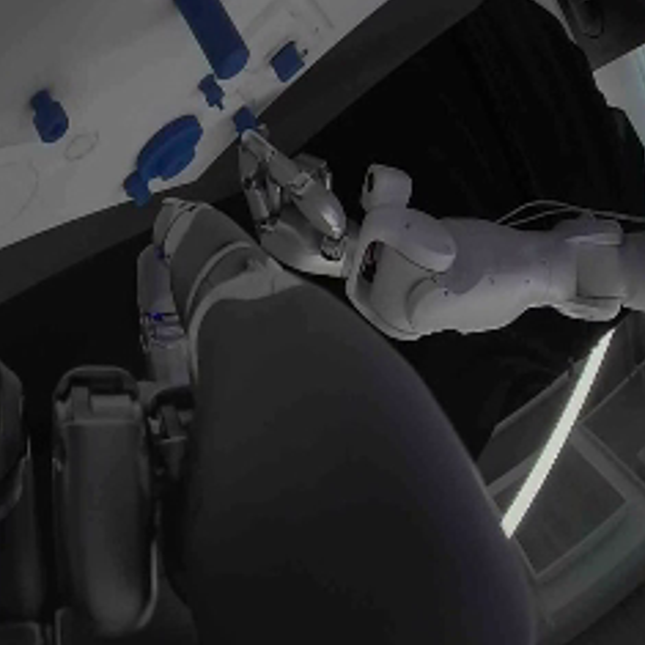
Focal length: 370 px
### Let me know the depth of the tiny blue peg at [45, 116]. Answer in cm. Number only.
11

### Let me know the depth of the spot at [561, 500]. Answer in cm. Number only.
206

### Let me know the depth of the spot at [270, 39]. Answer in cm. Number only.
24

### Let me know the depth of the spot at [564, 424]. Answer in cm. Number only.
168

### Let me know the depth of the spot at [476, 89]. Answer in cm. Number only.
118

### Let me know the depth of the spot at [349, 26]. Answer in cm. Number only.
32

